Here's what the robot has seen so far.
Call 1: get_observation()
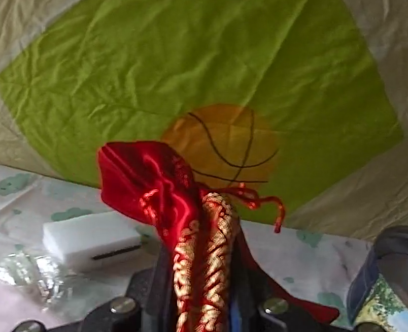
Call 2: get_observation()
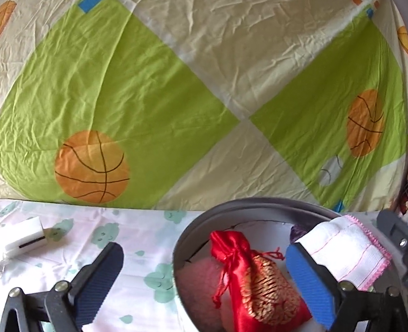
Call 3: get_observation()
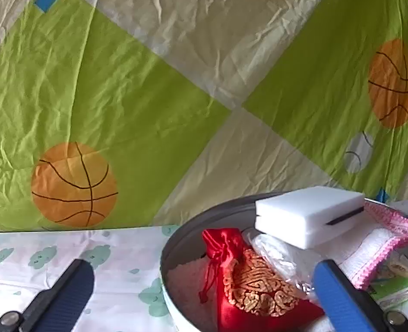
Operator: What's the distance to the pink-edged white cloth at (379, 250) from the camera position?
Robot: Depth: 16 cm.
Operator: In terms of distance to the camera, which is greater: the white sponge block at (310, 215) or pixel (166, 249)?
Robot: Pixel (166, 249) is farther.
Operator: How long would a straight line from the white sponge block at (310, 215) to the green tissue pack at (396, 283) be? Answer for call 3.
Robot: Just about 12 cm.
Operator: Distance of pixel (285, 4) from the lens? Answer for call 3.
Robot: Estimated at 31 cm.
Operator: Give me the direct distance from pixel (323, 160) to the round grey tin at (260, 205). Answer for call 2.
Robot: I get 18 cm.
